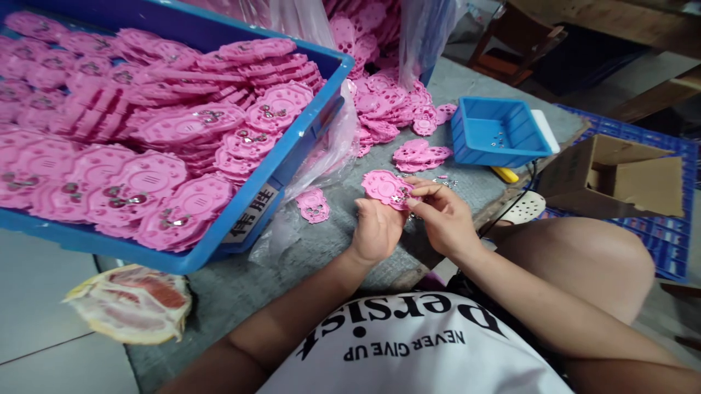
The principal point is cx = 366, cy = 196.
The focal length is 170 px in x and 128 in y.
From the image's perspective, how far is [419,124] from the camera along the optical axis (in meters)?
0.392

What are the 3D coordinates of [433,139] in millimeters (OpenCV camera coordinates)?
(150, -168, 384)

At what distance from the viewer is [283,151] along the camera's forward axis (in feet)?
0.654

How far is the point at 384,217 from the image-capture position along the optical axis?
220 millimetres

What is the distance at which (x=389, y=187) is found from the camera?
0.236 meters

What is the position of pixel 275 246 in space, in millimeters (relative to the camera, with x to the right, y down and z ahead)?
(-130, 95, 247)

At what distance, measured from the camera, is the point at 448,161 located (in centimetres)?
36.1

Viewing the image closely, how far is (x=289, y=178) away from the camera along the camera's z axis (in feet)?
0.910

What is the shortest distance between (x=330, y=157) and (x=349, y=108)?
0.144 meters

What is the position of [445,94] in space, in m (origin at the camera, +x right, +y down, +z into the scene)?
(0.196, -0.336, 0.430)

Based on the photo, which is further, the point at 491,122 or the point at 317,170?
the point at 491,122

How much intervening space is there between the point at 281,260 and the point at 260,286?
58 millimetres

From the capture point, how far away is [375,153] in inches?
14.61

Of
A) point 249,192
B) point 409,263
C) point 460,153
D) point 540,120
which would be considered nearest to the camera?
point 249,192

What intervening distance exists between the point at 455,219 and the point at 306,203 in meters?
0.253

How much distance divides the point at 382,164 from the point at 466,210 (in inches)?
8.21

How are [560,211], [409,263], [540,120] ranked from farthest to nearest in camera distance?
[560,211], [540,120], [409,263]

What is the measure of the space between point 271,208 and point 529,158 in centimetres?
43.5

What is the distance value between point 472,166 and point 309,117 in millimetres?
325

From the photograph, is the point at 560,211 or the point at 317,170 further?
the point at 560,211

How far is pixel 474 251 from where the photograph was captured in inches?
7.64

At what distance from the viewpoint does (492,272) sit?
0.194m

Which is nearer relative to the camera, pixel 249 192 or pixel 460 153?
pixel 249 192
